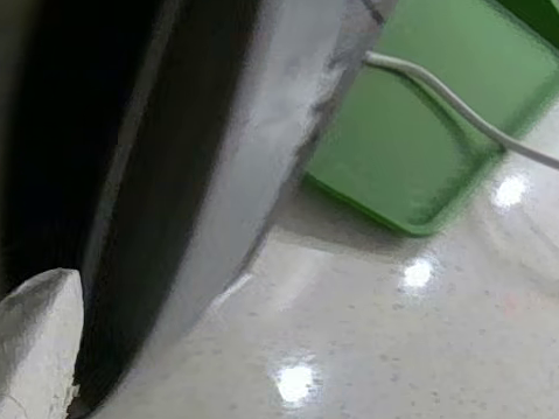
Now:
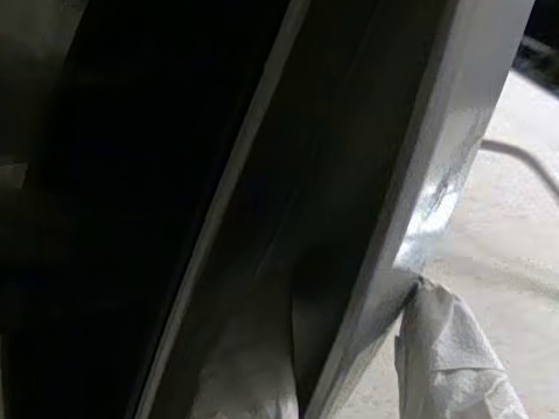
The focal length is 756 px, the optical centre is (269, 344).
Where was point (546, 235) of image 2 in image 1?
out of view
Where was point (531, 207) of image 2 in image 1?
out of view
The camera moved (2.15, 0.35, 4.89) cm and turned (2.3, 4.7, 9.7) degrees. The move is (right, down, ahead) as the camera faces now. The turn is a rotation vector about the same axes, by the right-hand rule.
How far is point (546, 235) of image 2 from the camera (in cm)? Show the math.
In image 1: out of view, so can't triangulate
Depth by eye ≈ 48.3 cm
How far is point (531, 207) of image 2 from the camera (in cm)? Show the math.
In image 1: out of view, so can't triangulate
Depth by eye ≈ 49.7 cm
